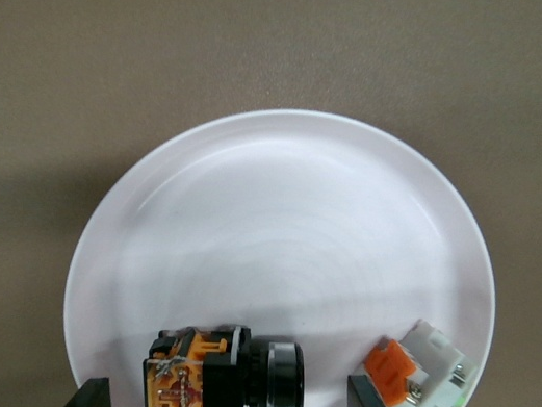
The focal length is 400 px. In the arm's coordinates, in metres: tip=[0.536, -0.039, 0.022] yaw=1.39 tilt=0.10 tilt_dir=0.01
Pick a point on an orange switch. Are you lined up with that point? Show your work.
Orange switch: pixel (223, 379)
Where the gripper would land: (228, 383)
Error right in the picture ≈ -0.002 m
Error up in the picture ≈ 0.002 m
Picture right, in the arm's axes = (cos(yaw), sin(yaw)) = (cos(1.39), sin(1.39)) = (0.180, 0.984)
Picture up, in the arm's axes = (-sin(yaw), cos(yaw)) = (-0.984, 0.180)
Move = error right × picture right + error up × picture up = -0.002 × (0.180, 0.984) + 0.002 × (-0.984, 0.180) = (-0.002, -0.002) m
Goal = tip + move = (0.536, -0.039) + (-0.002, -0.002) = (0.534, -0.041) m
Length of the move = √((-0.002)² + (-0.002)²) = 0.003 m
Lined up (within 0.02 m)? 0.003 < 0.02, so yes
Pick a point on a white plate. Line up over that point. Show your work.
White plate: pixel (274, 215)
Where the gripper would land: (228, 383)
Error right in the picture ≈ 0.021 m
Error up in the picture ≈ 0.064 m
Picture right, in the arm's axes = (cos(yaw), sin(yaw)) = (cos(1.39), sin(1.39)) = (0.180, 0.984)
Picture up, in the arm's axes = (-sin(yaw), cos(yaw)) = (-0.984, 0.180)
Move = error right × picture right + error up × picture up = 0.021 × (0.180, 0.984) + 0.064 × (-0.984, 0.180) = (-0.059, 0.032) m
Goal = tip + move = (0.536, -0.039) + (-0.059, 0.032) = (0.477, -0.007) m
Length of the move = √((-0.059)² + 0.032²) = 0.067 m
Already lined up (within 0.02 m)? 0.067 ≥ 0.02, so no
